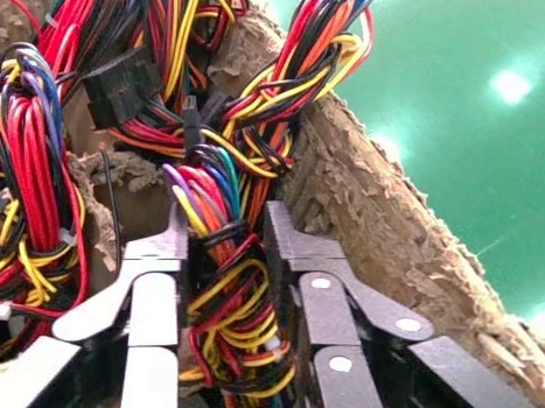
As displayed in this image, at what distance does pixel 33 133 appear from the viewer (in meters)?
0.154

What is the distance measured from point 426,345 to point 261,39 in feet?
0.522

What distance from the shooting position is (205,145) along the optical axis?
0.181 metres

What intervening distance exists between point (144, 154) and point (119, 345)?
0.114m

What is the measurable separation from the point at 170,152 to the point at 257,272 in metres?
0.065

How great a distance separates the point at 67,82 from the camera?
18.6 cm

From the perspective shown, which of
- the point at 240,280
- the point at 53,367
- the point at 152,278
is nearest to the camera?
the point at 53,367

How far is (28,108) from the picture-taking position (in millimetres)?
155

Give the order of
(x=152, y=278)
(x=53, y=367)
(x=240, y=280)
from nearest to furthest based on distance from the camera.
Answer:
(x=53, y=367) → (x=152, y=278) → (x=240, y=280)

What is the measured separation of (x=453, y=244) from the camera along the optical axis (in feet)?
0.576

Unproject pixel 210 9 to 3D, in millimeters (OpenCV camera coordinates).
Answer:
(-27, -85, 221)

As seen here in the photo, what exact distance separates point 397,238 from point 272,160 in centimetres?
5.2

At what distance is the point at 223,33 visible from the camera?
0.744ft

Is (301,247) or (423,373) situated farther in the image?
(301,247)

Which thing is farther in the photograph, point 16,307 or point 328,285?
point 16,307

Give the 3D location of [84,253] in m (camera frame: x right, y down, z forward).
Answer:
(-0.066, 0.017, 0.171)

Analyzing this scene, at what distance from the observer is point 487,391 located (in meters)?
0.086

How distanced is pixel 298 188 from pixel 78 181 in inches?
3.50

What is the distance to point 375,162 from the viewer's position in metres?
0.189

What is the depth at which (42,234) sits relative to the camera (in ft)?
0.542

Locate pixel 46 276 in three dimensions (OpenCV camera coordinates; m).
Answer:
(-0.080, 0.026, 0.171)

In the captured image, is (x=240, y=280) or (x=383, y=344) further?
(x=240, y=280)

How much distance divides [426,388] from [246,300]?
0.235 feet
